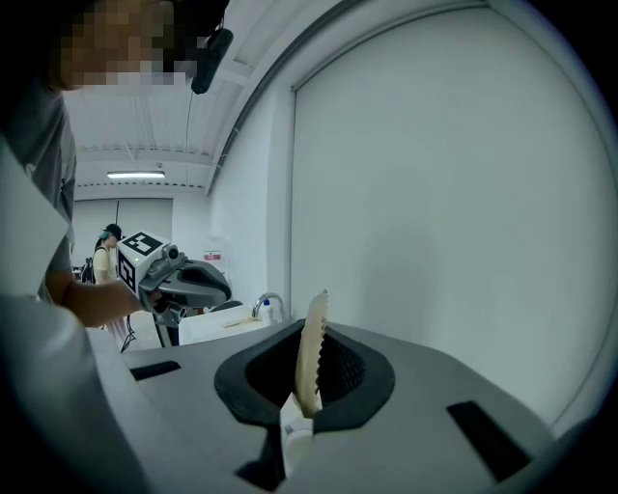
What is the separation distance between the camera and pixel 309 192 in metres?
0.798

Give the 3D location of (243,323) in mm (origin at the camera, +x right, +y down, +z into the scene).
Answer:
(-395, 465, 776)

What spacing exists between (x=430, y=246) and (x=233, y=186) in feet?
5.850

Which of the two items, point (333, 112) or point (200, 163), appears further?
point (200, 163)

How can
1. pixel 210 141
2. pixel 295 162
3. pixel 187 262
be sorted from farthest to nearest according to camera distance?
pixel 210 141
pixel 295 162
pixel 187 262

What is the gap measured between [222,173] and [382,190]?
2652 millimetres

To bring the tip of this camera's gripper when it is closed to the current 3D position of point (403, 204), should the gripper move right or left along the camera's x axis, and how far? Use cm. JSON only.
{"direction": "right", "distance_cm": 33.9}

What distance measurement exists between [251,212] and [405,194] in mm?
950

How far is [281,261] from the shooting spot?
0.909m

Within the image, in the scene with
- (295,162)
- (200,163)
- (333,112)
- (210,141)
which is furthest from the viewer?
(200,163)

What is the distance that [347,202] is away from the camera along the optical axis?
24.60 inches

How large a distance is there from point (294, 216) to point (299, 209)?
5.9cm

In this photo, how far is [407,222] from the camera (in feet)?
1.467

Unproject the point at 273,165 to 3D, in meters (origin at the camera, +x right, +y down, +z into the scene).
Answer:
(-0.227, -0.517, 0.844)

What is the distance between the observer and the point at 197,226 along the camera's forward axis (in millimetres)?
3505

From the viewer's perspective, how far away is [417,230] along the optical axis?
42.5 cm

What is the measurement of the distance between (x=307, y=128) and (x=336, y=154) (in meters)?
0.373

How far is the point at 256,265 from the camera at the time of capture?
3.142 feet

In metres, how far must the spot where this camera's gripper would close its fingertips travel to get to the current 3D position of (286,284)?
0.860

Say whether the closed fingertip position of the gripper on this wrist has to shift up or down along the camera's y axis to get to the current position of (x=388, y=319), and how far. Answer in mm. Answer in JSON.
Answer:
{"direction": "down", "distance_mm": 232}

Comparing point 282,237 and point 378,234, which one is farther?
point 282,237

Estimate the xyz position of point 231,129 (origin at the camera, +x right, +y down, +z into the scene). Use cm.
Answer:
(-98.2, -147.3, 141.1)

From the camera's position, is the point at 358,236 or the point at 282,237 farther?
the point at 282,237

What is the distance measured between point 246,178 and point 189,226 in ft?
11.820

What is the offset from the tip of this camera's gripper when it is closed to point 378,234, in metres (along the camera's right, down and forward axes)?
(0.270, -0.098, 0.423)

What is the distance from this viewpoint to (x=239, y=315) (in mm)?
862

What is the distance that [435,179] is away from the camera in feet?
1.206
